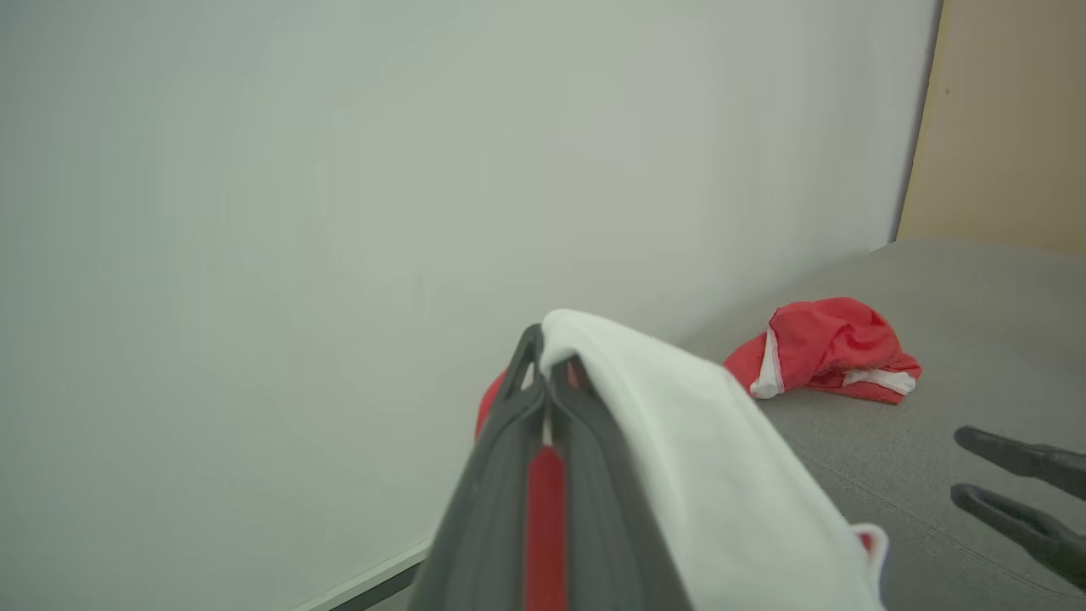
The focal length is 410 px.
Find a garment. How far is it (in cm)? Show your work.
Pixel: (827, 349)
Endpoints: (822, 390), (825, 299)
Apparent span = sqrt((825 - 822)^2 + (390 - 299)^2) = 91 px
Real span ≈ 11.3 cm
Distance from the camera = focal length * real span / apparent span = 410 * 11.3 / 91 = 50.9 cm
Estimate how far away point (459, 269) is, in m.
0.558
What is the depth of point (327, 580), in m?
0.592
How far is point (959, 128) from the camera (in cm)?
96.1
